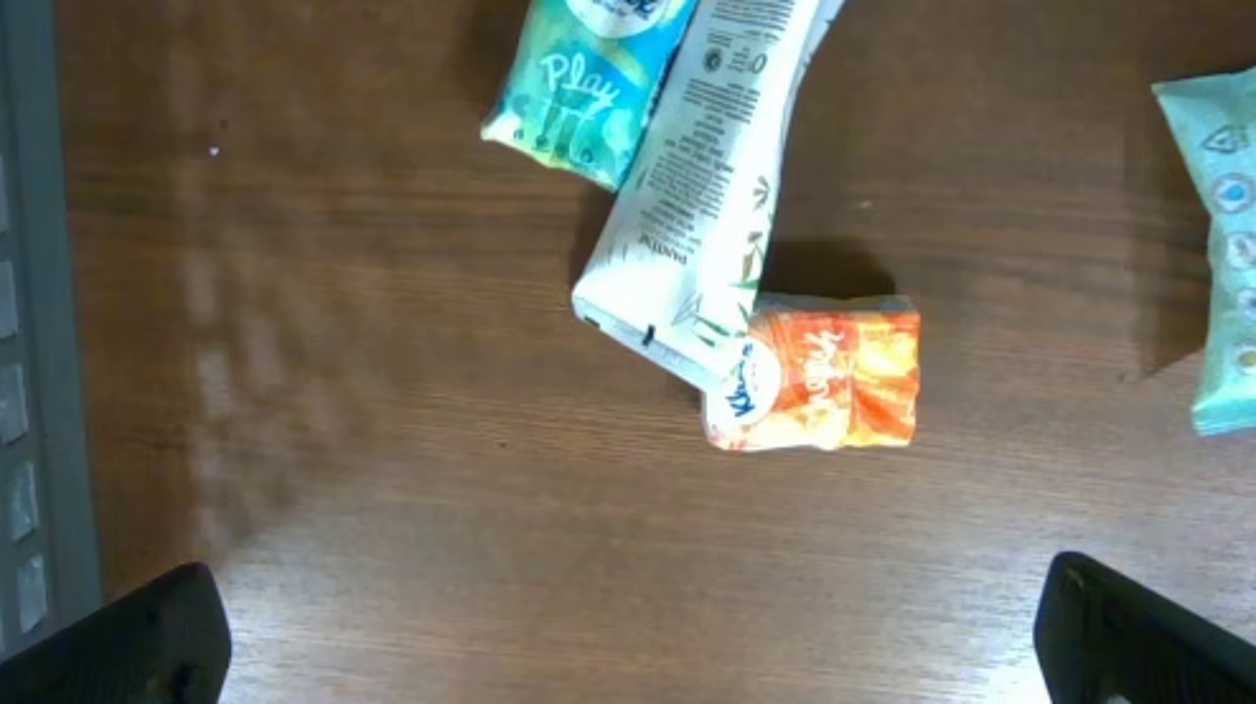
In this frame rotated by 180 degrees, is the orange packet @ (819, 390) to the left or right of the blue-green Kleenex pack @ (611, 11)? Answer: left
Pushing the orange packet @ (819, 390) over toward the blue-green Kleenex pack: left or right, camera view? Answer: left
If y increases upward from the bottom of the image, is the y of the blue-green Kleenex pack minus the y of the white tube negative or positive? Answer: positive
